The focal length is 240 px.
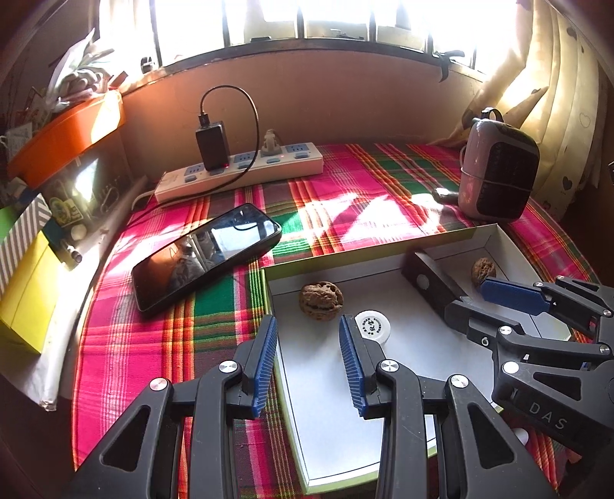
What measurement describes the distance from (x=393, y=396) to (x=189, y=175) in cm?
36.4

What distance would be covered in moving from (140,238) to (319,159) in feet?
0.886

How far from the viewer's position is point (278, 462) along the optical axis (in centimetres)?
10.6

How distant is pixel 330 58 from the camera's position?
1.040 ft

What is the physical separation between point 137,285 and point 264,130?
0.364 metres

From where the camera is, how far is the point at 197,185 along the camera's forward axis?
11.67 inches

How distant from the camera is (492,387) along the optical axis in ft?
0.392

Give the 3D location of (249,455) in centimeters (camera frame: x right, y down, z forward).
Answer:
(-3.6, 12.3, 10.9)

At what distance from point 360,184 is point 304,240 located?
13.6cm

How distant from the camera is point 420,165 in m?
0.358

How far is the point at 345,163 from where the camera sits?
1.161 ft

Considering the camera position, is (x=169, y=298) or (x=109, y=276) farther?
(x=109, y=276)

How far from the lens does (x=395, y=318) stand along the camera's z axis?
169 mm

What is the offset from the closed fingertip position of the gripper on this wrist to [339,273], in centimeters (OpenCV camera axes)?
(2.6, -2.5, 5.5)

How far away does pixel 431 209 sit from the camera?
0.263 m

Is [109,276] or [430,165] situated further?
[430,165]

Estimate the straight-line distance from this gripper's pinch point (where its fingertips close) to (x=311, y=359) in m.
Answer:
0.039

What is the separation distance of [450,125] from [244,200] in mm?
498

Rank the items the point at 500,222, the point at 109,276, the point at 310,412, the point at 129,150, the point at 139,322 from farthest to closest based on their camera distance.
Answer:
the point at 129,150 > the point at 500,222 > the point at 109,276 > the point at 139,322 > the point at 310,412

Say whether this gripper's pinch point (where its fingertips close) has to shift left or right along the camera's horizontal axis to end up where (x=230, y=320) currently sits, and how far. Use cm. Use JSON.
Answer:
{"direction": "left", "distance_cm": 6.1}

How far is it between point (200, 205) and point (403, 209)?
264 millimetres

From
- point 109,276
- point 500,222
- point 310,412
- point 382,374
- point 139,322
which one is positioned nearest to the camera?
point 382,374

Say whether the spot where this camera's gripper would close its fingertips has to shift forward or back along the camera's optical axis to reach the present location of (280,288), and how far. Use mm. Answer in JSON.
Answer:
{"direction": "forward", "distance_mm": 53}

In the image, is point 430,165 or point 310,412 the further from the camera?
point 430,165

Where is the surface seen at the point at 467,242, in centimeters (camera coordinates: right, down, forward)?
(16.0, -1.8, 19.7)

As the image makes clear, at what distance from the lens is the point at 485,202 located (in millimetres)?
219

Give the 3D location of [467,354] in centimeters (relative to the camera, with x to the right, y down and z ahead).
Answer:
(12.5, 7.2, 14.2)
